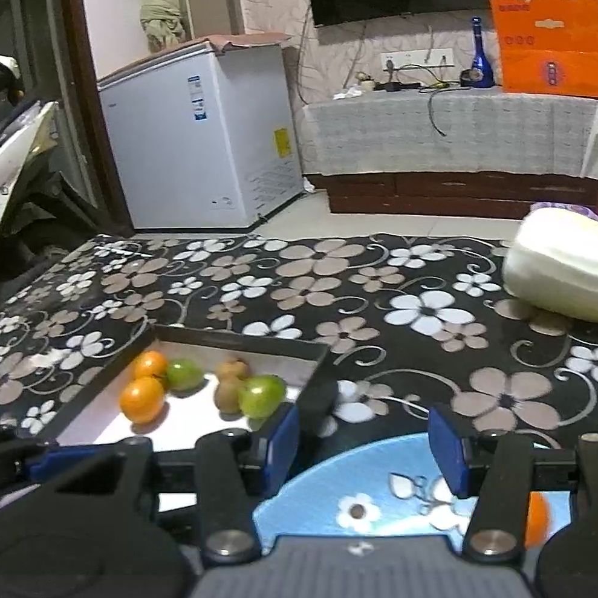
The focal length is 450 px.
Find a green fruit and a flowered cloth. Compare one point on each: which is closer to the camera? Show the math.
Green fruit: at (259, 396), depth ≈ 28.9 cm
Flowered cloth: at (417, 323), depth ≈ 38.5 cm
Depths: 28.9 < 38.5
Closer: green fruit
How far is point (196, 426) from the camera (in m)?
0.303
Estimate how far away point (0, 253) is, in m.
0.981
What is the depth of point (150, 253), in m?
0.634
